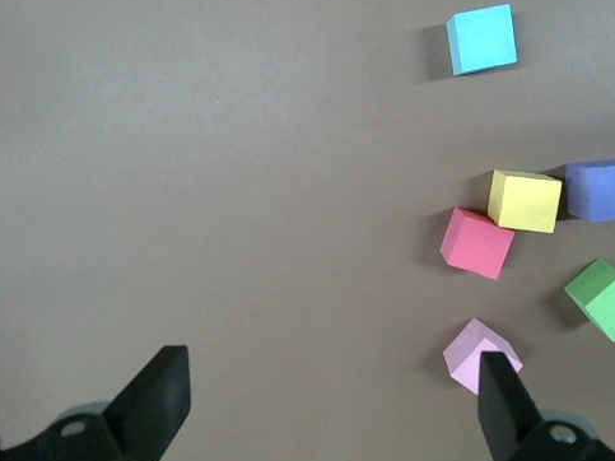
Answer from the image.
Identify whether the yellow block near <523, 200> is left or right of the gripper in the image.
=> I'm going with right.
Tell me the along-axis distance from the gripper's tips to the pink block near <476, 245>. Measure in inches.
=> Around 15.5 in to go.
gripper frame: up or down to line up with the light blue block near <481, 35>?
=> It's up.
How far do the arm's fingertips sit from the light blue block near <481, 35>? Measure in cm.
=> That's about 44.3 cm.
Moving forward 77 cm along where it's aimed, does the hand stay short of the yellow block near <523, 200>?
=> Nope
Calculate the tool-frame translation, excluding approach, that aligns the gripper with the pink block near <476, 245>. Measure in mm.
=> The gripper should go 135 mm right and 35 mm down.
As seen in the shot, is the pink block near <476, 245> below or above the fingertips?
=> The pink block near <476, 245> appears above the fingertips in the shot.
